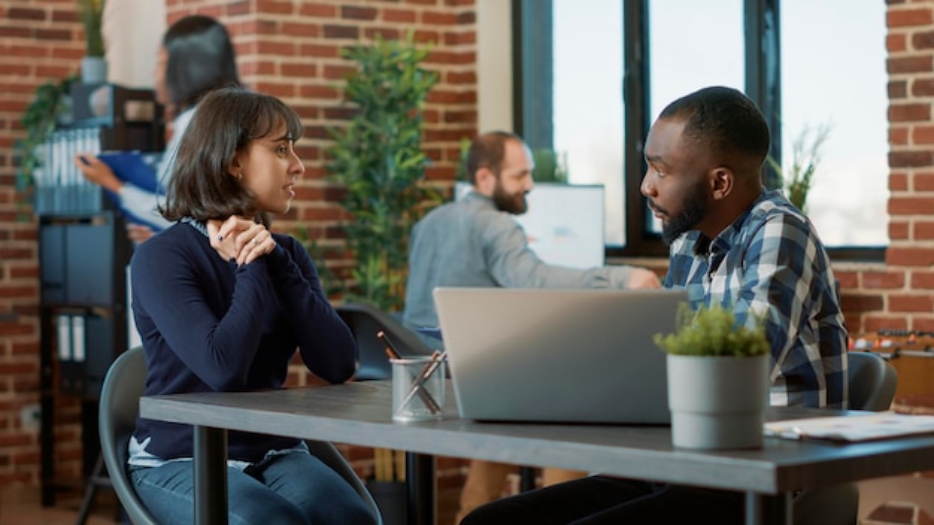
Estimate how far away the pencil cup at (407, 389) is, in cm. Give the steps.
Opposite edges: (418, 356), (418, 421)
Real span ≈ 9.6 cm
Span in pixels = 421 - 356 = 65 px
Focal length ≈ 1560 px
Distance from the camera = focal length × real span / span in pixels = 1560 × 9.6 / 65 = 230.4 cm
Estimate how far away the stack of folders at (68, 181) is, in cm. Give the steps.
Opposite edges: (69, 129), (69, 217)
Real span ≈ 34.8 cm
Span in pixels = 217 - 129 = 88 px
Distance from the camera = focal length × real span / span in pixels = 1560 × 34.8 / 88 = 616.9 cm
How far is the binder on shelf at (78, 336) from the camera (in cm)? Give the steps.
Opposite edges: (78, 315), (79, 362)
Real span ≈ 18.6 cm
Span in pixels = √((79 - 78)² + (362 - 315)²) = 47 px
Distance from the camera = focal length × real span / span in pixels = 1560 × 18.6 / 47 = 617.4 cm
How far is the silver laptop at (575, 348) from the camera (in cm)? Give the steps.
Opposite edges: (433, 296), (687, 299)
Real span ≈ 34.4 cm
Span in pixels = √((687 - 433)² + (299 - 296)²) = 254 px
Distance from the camera = focal length × real span / span in pixels = 1560 × 34.4 / 254 = 211.3 cm
